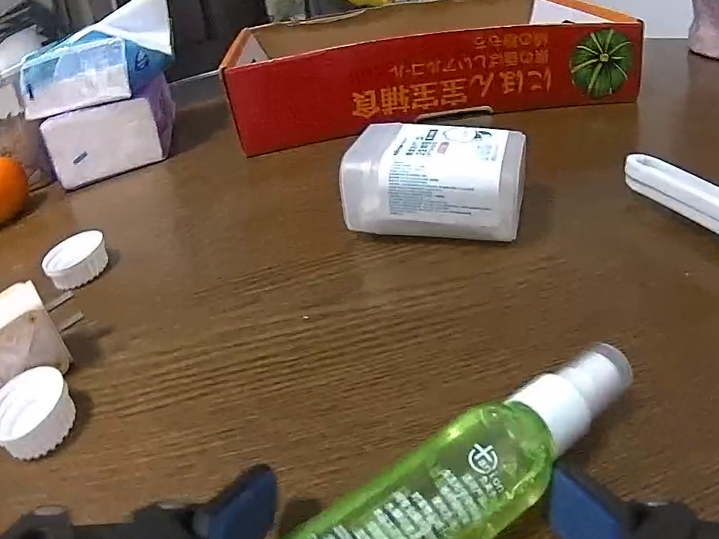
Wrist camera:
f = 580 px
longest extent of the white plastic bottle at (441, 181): 8.5 centimeters.
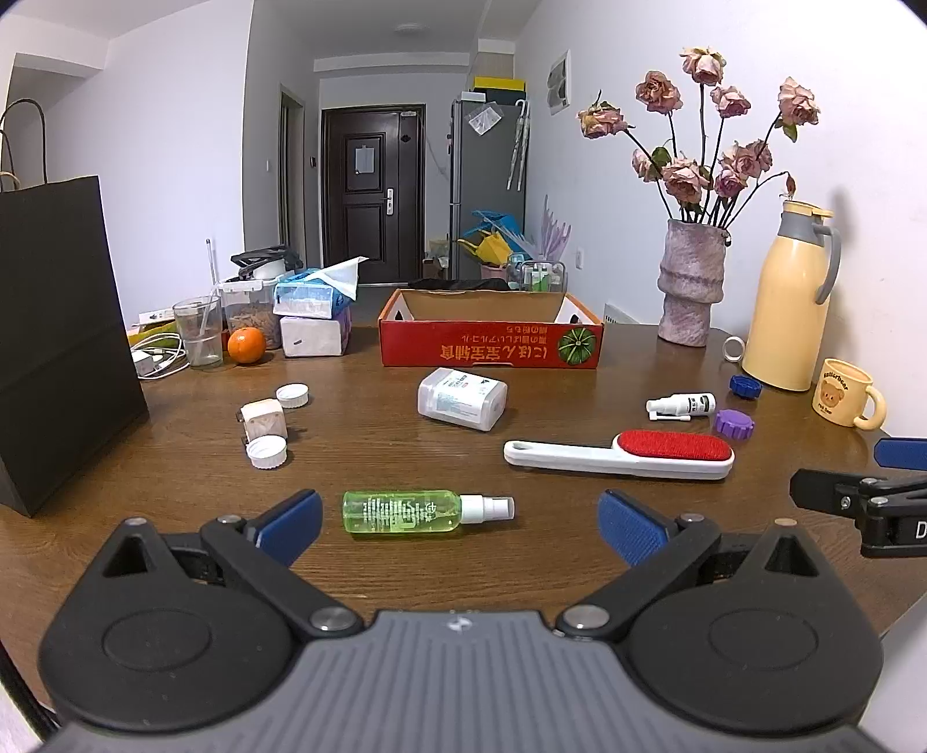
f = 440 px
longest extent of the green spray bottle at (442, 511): 13.0 centimeters.
